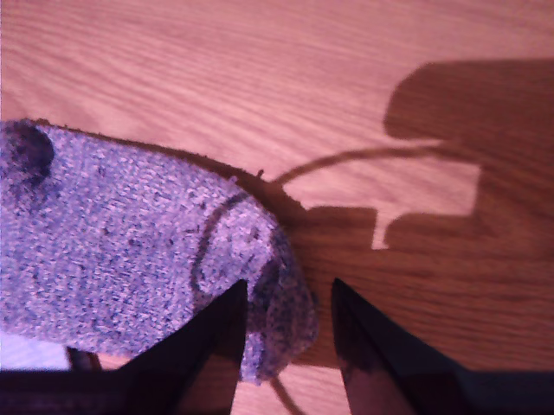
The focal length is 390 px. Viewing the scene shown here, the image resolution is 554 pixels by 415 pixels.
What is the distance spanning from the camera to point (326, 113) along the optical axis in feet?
0.538

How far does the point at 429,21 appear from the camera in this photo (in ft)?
0.520

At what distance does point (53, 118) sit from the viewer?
0.182 m

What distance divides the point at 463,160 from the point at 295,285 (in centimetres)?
8.3

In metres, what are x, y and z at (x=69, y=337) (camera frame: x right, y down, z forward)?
(-0.086, 0.052, 0.160)

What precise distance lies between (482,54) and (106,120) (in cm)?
16.2

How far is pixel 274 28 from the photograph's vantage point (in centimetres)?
16.8

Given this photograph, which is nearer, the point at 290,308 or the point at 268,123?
the point at 290,308

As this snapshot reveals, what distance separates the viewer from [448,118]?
6.16 inches

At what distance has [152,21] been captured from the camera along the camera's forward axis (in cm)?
17.6

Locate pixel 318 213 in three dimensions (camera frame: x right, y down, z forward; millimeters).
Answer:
(15, 1, 163)

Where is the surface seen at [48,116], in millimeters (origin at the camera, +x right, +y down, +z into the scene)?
(-109, -43, 183)

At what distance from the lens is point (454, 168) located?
156mm

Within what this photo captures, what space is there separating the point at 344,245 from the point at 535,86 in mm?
96

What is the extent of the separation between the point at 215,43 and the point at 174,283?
104 mm

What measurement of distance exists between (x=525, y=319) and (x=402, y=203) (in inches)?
2.50

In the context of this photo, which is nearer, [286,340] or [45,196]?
[286,340]

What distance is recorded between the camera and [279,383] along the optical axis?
0.540 ft

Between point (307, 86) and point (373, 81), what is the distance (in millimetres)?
27

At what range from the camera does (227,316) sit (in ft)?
0.333

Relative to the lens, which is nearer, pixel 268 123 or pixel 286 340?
pixel 286 340
